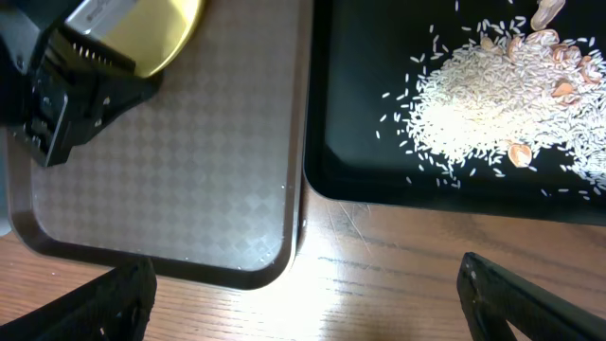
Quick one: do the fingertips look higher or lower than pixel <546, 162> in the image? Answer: In the image, the fingertips appear lower than pixel <546, 162>.
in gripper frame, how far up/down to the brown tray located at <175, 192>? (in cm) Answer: The gripper's vertical error to the brown tray located at <175, 192>, expressed in its own frame, is 6.9 cm down.
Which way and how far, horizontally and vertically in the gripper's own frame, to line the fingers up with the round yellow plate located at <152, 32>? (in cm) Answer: The sideways and vertical offset from the gripper's axis to the round yellow plate located at <152, 32> is 13.2 cm to the left and 6.9 cm up.
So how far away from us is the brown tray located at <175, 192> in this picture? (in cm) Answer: It's about 28.9 cm away.
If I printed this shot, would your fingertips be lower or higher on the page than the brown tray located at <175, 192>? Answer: In the shot, the fingertips appear lower than the brown tray located at <175, 192>.
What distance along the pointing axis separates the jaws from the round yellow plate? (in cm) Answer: Looks like 22.4 cm.
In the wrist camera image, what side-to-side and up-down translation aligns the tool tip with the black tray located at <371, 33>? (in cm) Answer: Shift 5.5 cm to the right and 6.8 cm up.
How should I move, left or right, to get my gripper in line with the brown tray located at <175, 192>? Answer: Left, no doubt.
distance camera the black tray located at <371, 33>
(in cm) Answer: It's roughly 24.2 cm from the lens.
